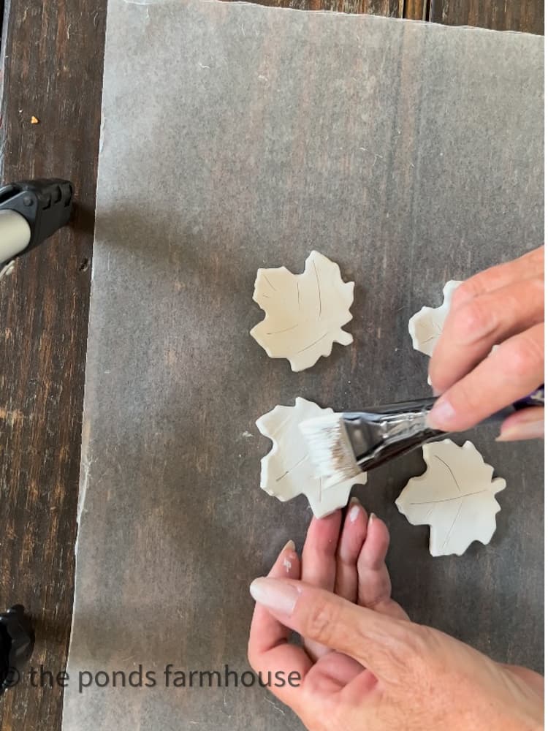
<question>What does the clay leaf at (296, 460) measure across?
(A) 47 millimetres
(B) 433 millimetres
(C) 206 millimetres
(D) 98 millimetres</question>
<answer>(A)</answer>
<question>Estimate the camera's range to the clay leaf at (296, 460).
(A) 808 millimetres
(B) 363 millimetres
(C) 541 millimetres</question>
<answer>(B)</answer>
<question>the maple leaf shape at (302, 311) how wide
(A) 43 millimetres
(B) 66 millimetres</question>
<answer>(A)</answer>
